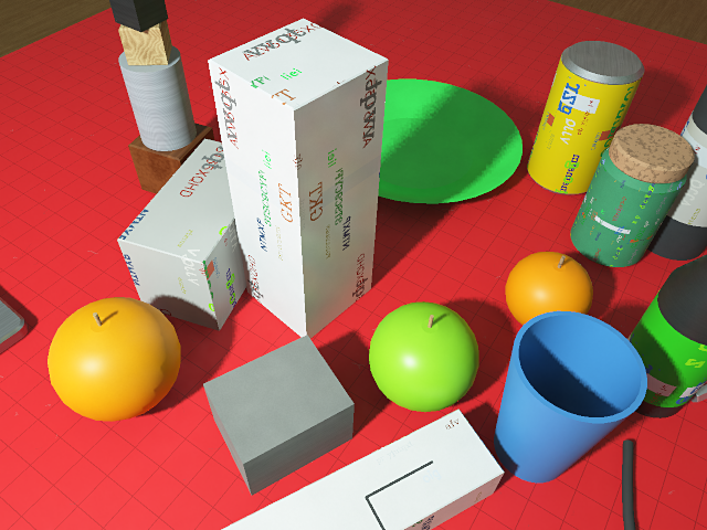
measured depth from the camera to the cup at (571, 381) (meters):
0.355
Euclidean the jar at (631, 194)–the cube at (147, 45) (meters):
0.372
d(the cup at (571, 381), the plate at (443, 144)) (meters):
0.305
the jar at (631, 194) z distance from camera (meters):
0.426
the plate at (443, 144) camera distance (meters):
0.587
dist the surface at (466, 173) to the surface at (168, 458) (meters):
0.360
